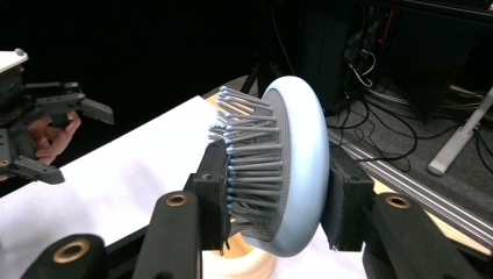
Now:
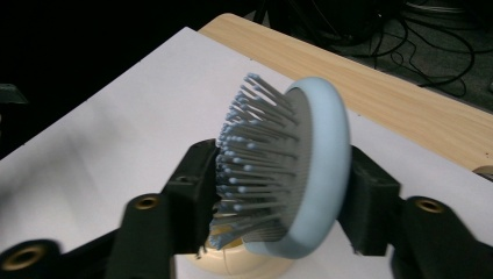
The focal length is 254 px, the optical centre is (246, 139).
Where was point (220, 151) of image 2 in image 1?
on the gripper
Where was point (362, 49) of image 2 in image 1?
[332, 121]
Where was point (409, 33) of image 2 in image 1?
[370, 113]
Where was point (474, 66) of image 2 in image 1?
[417, 149]
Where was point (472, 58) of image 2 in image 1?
[415, 142]
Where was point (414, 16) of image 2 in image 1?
[374, 101]
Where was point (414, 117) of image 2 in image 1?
hidden
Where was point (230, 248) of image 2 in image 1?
[233, 257]
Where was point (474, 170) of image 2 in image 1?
hidden
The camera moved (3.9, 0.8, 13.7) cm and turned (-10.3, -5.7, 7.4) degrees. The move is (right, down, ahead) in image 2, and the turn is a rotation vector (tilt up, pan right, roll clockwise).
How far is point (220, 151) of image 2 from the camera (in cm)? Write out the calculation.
Match in image 1: it moves with the camera, so can't triangulate
Depth ≈ 9.4 cm
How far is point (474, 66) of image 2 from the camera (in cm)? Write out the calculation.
Match in image 1: (417, 149)
Lens distortion: small
Without the rotation = (417, 149) rotated by (10.3, 5.7, -7.4) degrees = (457, 76)
Parallax in x = 457 − 474 = -17 px
Pixels from centre = 457 − 246 = 211 px
Depth = (focal length × move right − pixels from centre × move ahead) ÷ parallax = (254 × 3.9 − 211 × 13.7) ÷ (-17) = (990.6 − 2890.7) ÷ (-17) = -1900.1 ÷ (-17) = 111.8 cm
